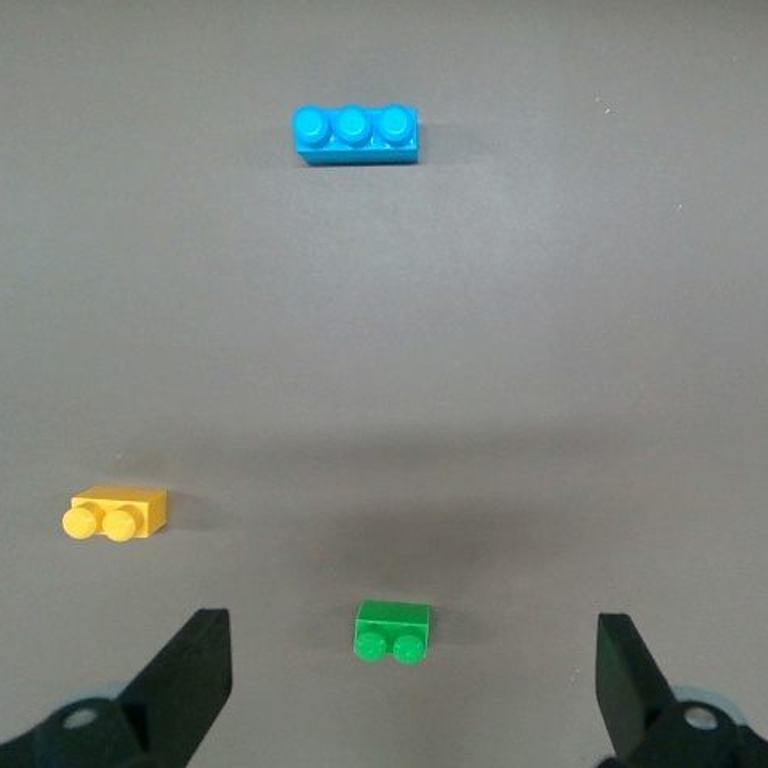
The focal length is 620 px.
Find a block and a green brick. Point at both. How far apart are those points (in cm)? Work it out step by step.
Block: pixel (352, 135), depth ≈ 46.1 cm
Green brick: pixel (389, 628), depth ≈ 53.0 cm
Gap across the image ≈ 39.4 cm
Depth gap = 53.0 − 46.1 = 6.9 cm
Total distance = √(gap across the image² + depth gap²) = √(39.4² + 6.9²) = 40.0 cm
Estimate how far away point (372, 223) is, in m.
0.52
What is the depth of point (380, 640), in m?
0.51
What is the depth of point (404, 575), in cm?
56.3
